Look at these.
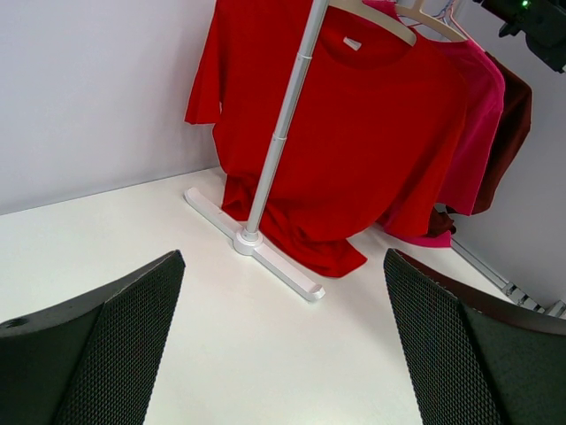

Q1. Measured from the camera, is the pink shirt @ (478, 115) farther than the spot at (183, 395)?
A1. Yes

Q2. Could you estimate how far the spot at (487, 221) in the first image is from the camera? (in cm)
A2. Roughly 85 centimeters.

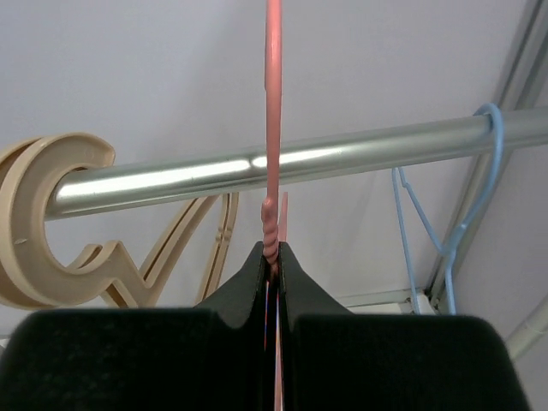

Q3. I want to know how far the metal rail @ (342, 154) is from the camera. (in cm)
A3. Estimated at 15 centimeters.

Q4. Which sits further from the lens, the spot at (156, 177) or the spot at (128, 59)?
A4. The spot at (128, 59) is more distant.

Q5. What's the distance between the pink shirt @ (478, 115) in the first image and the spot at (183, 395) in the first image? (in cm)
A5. It comes to 65 centimeters.

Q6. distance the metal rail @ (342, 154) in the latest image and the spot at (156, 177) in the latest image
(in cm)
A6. Approximately 8 centimeters.

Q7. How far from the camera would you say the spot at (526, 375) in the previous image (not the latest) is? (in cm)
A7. It's roughly 6 centimeters from the lens.

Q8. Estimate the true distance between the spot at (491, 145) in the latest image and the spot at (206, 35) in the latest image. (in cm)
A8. Around 29 centimeters.

